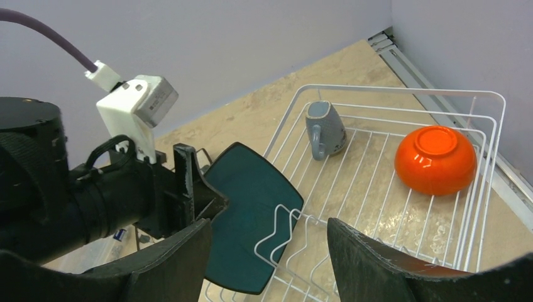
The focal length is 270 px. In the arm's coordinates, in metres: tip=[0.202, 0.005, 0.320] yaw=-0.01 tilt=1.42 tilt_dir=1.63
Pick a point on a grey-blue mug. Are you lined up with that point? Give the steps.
Grey-blue mug: pixel (326, 131)
Going straight down, the gripper lands: below the image
Offset right in the image: about 0.007 m
Offset up in the image: about 0.254 m
Image right, in the arm's axes = (cos(yaw), sin(yaw)) = (cos(-0.01), sin(-0.01)) = (1.000, -0.010)
Image up, in the arm's axes = (-sin(yaw), cos(yaw)) = (0.010, 1.000)
Move = offset right * image right + offset up * image up = 0.007 * (1.000, -0.010) + 0.254 * (0.010, 1.000) = (0.010, 0.254) m
Target = tip + move = (0.202, 0.005) + (0.010, 0.254) = (0.212, 0.259) m
Length of the move = sqrt(0.010^2 + 0.254^2) = 0.254 m
Lined up (within 0.02 m)? 0.254 >= 0.02, so no
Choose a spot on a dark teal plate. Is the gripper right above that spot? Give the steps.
Dark teal plate: pixel (241, 174)
Going straight down, the gripper lands: below the image
Offset right in the image: about -0.113 m
Offset up in the image: about 0.159 m
Image right, in the arm's axes = (cos(yaw), sin(yaw)) = (cos(-0.01), sin(-0.01)) = (1.000, -0.010)
Image up, in the arm's axes = (-sin(yaw), cos(yaw)) = (0.010, 1.000)
Move = offset right * image right + offset up * image up = -0.113 * (1.000, -0.010) + 0.159 * (0.010, 1.000) = (-0.111, 0.160) m
Target = tip + move = (0.202, 0.005) + (-0.111, 0.160) = (0.091, 0.165) m
Length of the move = sqrt((-0.111)^2 + 0.160^2) = 0.195 m
Lined up (within 0.02 m)? 0.195 >= 0.02, so no
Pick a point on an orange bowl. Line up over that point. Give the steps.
Orange bowl: pixel (435, 160)
Going straight down, the gripper lands: below the image
Offset right in the image: about 0.144 m
Offset up in the image: about 0.157 m
Image right, in the arm's axes = (cos(yaw), sin(yaw)) = (cos(-0.01), sin(-0.01)) = (1.000, -0.010)
Image up, in the arm's axes = (-sin(yaw), cos(yaw)) = (0.010, 1.000)
Move = offset right * image right + offset up * image up = 0.144 * (1.000, -0.010) + 0.157 * (0.010, 1.000) = (0.146, 0.156) m
Target = tip + move = (0.202, 0.005) + (0.146, 0.156) = (0.348, 0.161) m
Length of the move = sqrt(0.146^2 + 0.156^2) = 0.214 m
Already lined up (within 0.02 m)? 0.214 >= 0.02, so no
